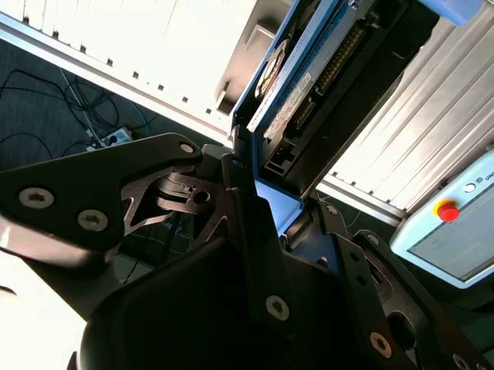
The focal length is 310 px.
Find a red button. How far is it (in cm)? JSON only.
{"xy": [448, 212], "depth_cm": 49.2}
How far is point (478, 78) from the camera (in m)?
0.43
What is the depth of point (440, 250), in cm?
56.7
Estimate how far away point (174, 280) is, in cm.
6.8
